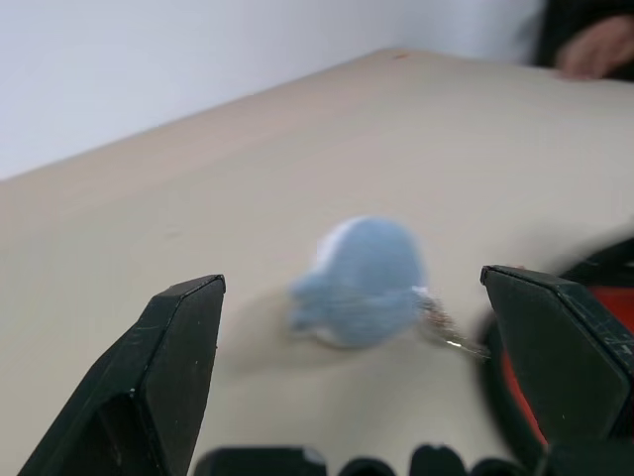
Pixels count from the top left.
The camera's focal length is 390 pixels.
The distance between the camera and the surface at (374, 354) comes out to 8.9 inches.
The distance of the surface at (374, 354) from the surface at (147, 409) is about 7.1 inches.
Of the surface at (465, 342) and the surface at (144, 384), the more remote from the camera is the surface at (465, 342).
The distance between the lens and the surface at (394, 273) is 8.5 inches.
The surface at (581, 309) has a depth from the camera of 2.8 inches.
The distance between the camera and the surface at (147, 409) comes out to 2.4 inches.
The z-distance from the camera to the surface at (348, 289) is 8.0 inches.
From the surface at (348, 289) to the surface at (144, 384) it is 5.8 inches.
